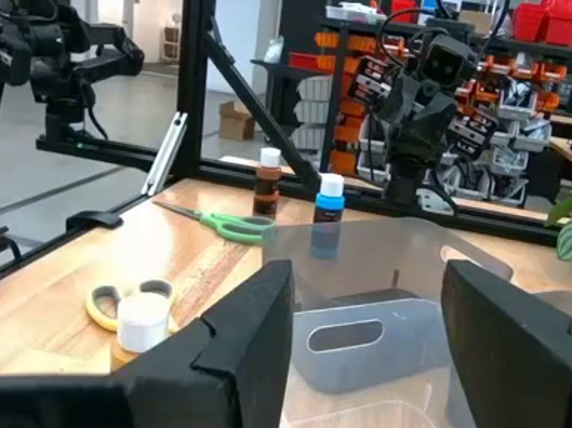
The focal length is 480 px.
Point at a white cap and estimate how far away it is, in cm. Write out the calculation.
Pixel: (144, 305)
Opposite edges: (119, 322), (166, 322)
Size in the image = 166 - 119 = 47 px
Actual size ≈ 2.4 cm
Distance from the camera = focal length · actual size / size in the image = 480 · 2.4 / 47 = 24.5 cm
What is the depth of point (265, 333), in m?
0.08
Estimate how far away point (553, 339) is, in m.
0.07
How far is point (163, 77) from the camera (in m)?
4.99
